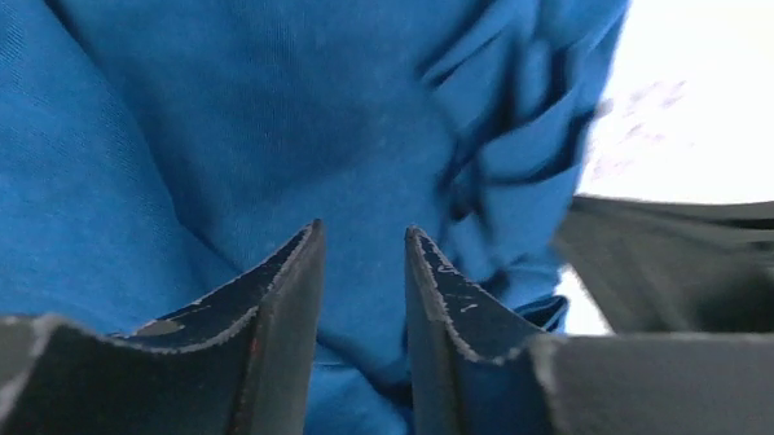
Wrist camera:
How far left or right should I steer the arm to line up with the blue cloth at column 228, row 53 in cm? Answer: 3.9 cm left
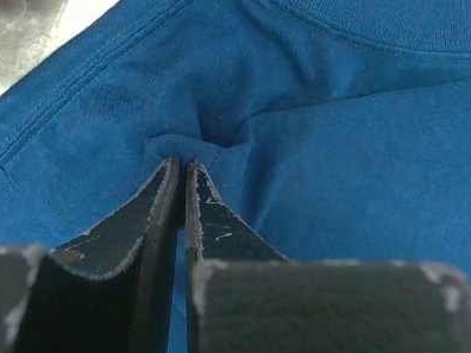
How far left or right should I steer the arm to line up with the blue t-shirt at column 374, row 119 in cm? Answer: 7.3 cm right
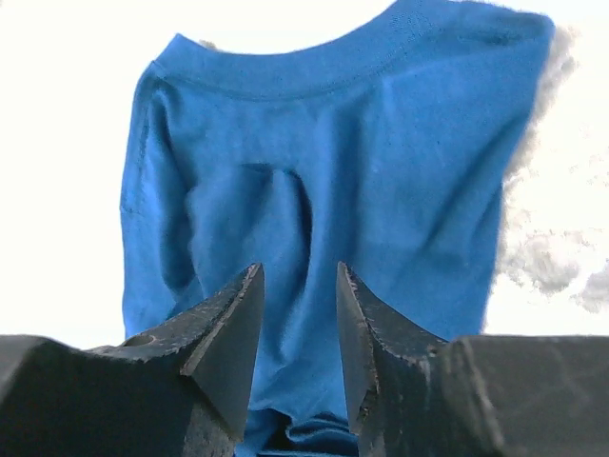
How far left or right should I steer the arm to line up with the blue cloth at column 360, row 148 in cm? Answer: 2.9 cm right
